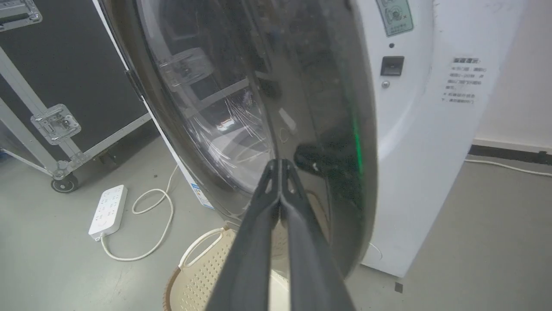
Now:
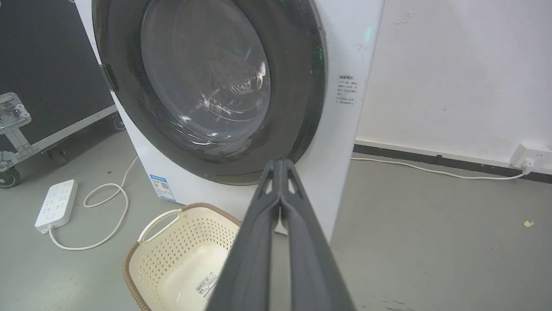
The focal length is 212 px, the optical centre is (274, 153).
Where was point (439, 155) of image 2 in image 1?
[542, 151]
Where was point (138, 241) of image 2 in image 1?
[179, 266]
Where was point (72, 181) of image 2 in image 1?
[122, 186]
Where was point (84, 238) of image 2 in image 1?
[132, 247]
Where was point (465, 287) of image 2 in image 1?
out of view
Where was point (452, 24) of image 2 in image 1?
out of view
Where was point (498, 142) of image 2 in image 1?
out of view
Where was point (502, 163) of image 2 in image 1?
out of view
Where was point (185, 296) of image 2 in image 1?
out of view
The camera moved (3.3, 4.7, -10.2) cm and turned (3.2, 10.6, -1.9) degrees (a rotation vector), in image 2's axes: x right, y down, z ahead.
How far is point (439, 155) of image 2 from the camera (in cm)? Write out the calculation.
Match in image 1: (542, 151)
Lens distortion: too large to triangulate
Depth ≈ 86.2 cm
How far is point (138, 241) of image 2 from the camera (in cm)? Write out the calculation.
Match in image 1: (179, 266)
Lens distortion: small
Corrected for the turn = (179, 266) rotated by (-3.2, -10.6, 1.9) degrees = (118, 292)
Shift in y = 292 − 241 = 51 px
Pixels from centre = 292 − 153 = 139 px
Depth = (focal length × move down − pixels from centre × move ahead) ÷ shift = (212 × 4.7 − 139 × (-10.2)) ÷ 51 = (996.4 − (-1417.8)) ÷ 51 = 2414.2 ÷ 51 = 47.3 cm
